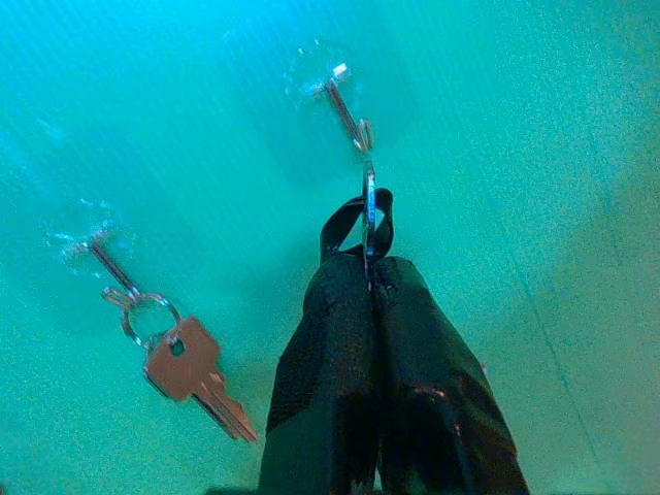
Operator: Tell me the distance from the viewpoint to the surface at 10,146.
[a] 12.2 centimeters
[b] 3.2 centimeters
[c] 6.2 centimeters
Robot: [a] 12.2 centimeters
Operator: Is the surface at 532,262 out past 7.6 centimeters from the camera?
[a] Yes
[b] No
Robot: [a] Yes
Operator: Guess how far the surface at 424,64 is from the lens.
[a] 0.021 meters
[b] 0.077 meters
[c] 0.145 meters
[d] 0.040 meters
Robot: [c] 0.145 meters
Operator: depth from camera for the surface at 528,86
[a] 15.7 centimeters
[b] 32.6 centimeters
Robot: [a] 15.7 centimeters
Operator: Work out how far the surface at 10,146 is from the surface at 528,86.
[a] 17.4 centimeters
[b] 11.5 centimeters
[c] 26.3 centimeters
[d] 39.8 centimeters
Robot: [a] 17.4 centimeters
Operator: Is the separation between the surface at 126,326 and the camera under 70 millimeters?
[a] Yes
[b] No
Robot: [b] No
